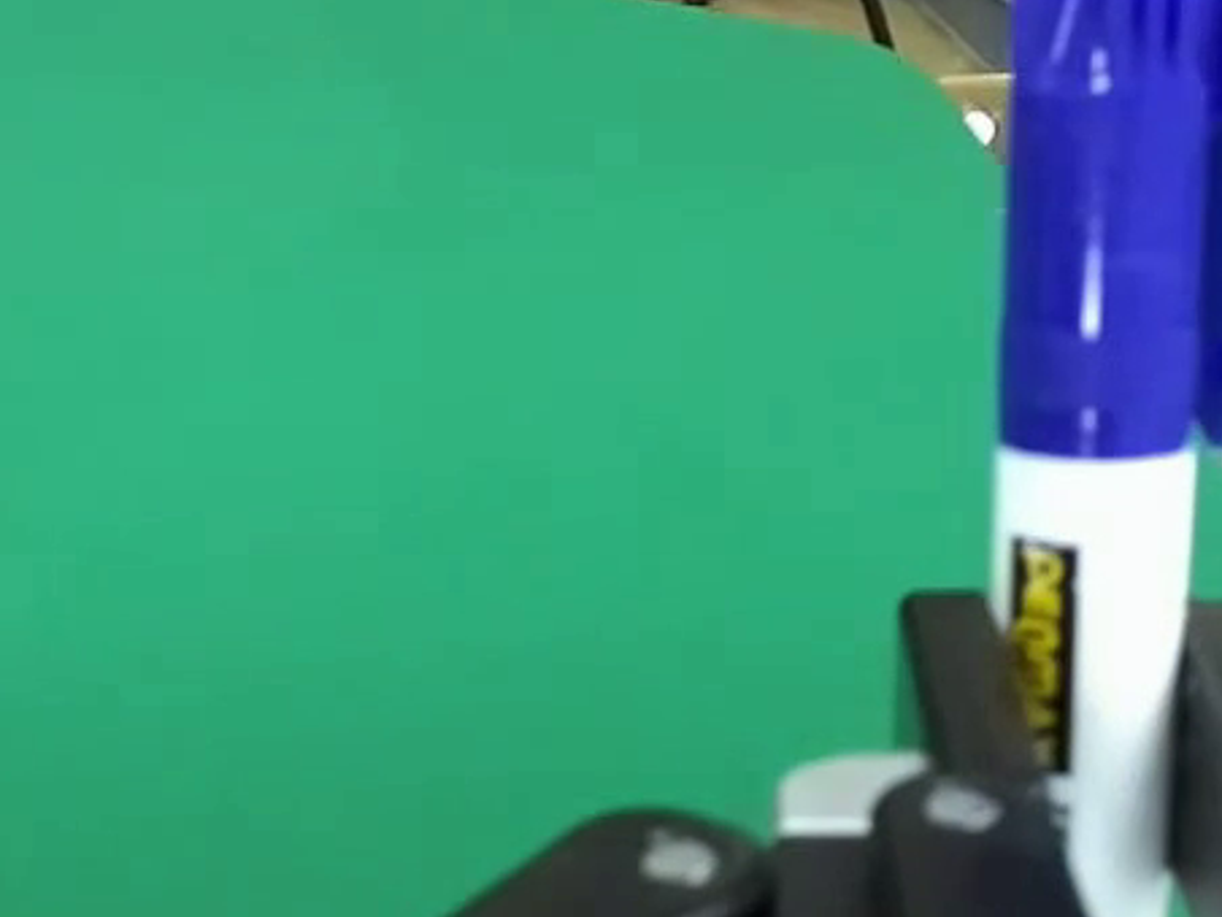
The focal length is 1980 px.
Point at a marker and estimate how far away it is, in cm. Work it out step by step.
Pixel: (1126, 33)
Endpoints: (998, 475), (1192, 482)
Size in the image = sqrt((1192 - 998)**2 + (482 - 475)**2) = 194 px
True size ~ 1.6 cm
Distance from the camera = focal length * true size / size in the image = 1980 * 1.6 / 194 = 16.3 cm
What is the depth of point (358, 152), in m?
0.745
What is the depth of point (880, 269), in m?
0.751
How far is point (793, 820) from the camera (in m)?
0.135
